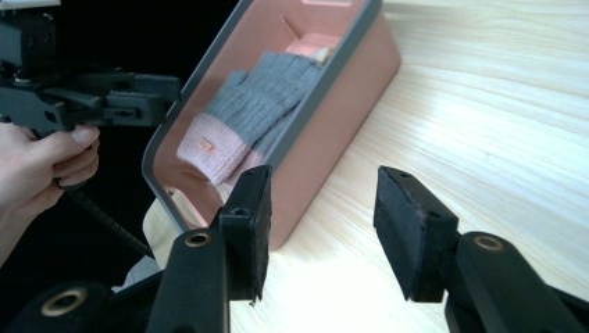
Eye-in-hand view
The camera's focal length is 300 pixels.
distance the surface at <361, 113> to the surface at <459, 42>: 10.5 cm
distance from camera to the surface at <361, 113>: 28.5 cm
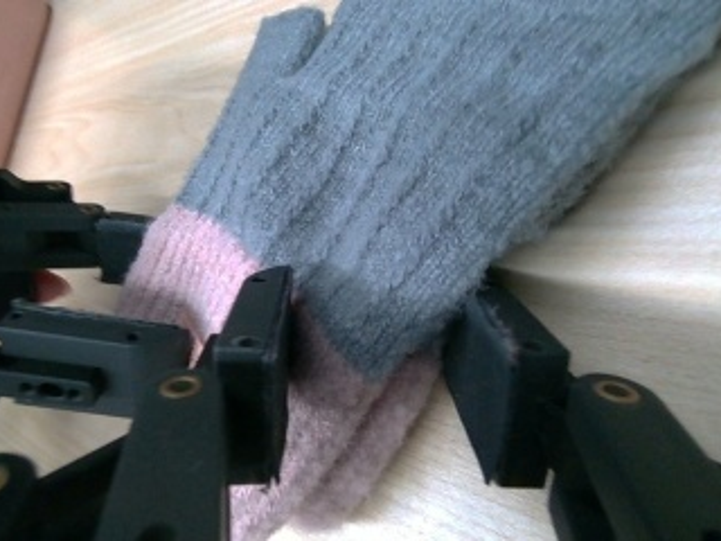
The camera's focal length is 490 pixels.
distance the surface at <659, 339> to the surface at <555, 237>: 2.7 cm
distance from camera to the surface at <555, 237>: 10.4 cm
